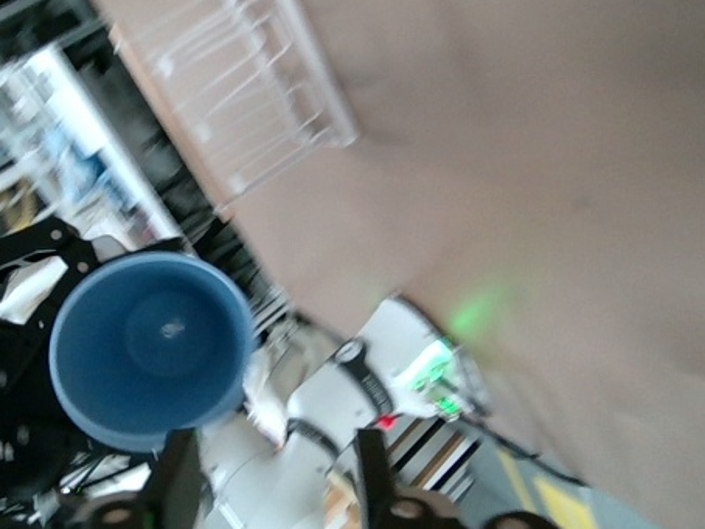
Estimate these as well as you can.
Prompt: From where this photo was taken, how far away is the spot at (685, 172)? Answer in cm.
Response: 43.4 centimetres

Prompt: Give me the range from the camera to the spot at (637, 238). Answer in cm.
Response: 51.3 centimetres

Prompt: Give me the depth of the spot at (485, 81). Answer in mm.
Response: 528 millimetres

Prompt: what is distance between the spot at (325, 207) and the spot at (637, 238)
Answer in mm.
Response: 584 millimetres

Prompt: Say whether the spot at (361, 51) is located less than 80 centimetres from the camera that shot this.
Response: yes

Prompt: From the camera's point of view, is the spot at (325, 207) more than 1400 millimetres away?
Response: no

